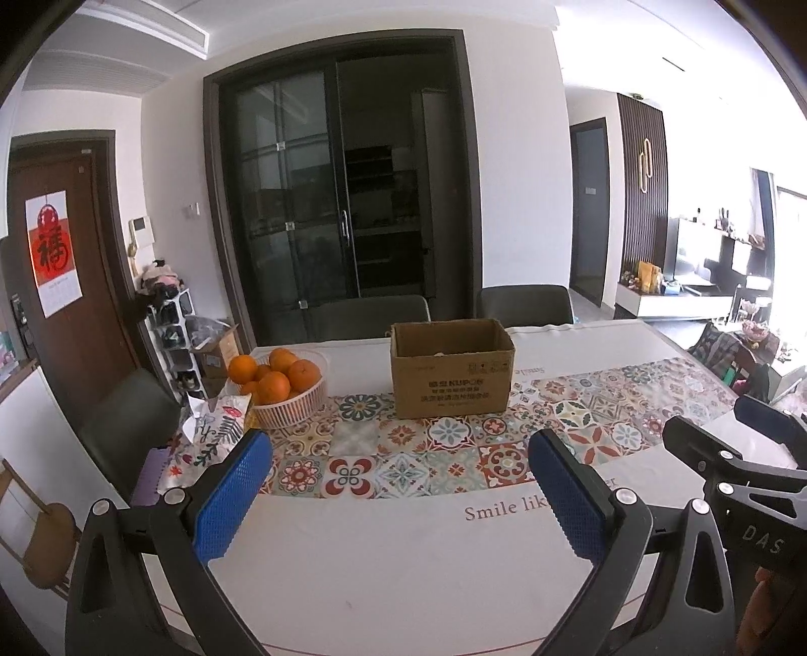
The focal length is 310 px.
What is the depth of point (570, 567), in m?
0.296
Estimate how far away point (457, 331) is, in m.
0.691
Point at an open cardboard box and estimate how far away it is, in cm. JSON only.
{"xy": [451, 371], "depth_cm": 56.9}
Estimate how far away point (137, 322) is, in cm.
146.6
